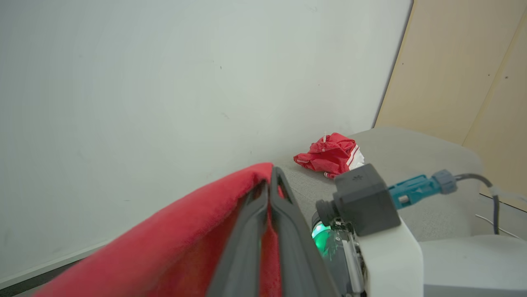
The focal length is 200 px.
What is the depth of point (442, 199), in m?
0.507
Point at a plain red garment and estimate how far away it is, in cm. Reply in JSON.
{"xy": [330, 153], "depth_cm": 53.4}
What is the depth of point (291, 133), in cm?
101.6
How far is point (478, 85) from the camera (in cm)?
105.3
